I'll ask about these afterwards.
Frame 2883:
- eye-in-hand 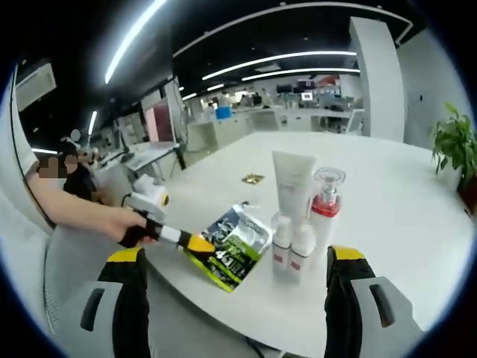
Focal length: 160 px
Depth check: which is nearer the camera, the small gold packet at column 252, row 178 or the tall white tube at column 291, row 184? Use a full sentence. Between the small gold packet at column 252, row 178 and the tall white tube at column 291, row 184, the one closer to the camera is the tall white tube.
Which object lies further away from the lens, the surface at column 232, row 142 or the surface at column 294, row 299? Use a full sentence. Out of the surface at column 232, row 142 and the surface at column 294, row 299, the one further from the camera is the surface at column 232, row 142.
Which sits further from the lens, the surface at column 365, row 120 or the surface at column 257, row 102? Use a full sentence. Looking at the surface at column 257, row 102 and the surface at column 365, row 120, the one further back is the surface at column 257, row 102.
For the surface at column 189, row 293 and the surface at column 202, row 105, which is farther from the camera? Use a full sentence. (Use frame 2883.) Of the surface at column 189, row 293 and the surface at column 202, row 105, the one with the larger depth is the surface at column 202, row 105.
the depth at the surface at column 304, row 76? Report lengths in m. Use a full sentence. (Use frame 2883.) Along the camera's viewing axis, the surface at column 304, row 76 is 3.93 meters out.
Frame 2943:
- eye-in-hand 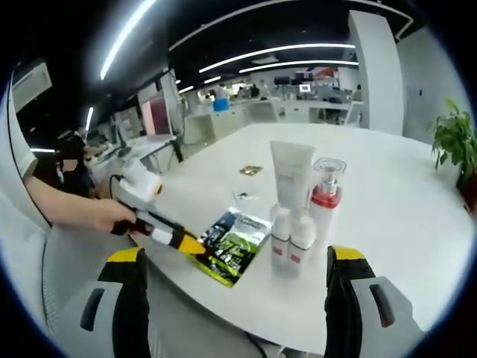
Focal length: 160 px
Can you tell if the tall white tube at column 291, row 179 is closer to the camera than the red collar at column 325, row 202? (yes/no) no
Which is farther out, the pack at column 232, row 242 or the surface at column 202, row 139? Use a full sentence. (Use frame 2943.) Between the pack at column 232, row 242 and the surface at column 202, row 139, the one lying at greater depth is the surface at column 202, row 139.
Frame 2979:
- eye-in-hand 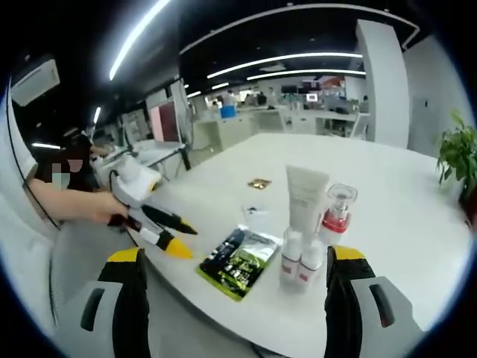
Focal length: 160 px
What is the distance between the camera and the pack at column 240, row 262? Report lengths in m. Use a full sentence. In camera coordinates, the pack at column 240, row 262 has a depth of 0.28 meters.
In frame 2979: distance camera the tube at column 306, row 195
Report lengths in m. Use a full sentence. The depth of the tube at column 306, row 195 is 0.19 meters.
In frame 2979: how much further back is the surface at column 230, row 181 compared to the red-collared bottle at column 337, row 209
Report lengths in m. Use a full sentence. Seen from the camera, the surface at column 230, row 181 lies further off than the red-collared bottle at column 337, row 209 by about 0.45 meters.
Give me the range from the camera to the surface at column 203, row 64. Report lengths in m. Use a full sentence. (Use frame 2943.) The depth of the surface at column 203, row 64 is 4.01 meters.
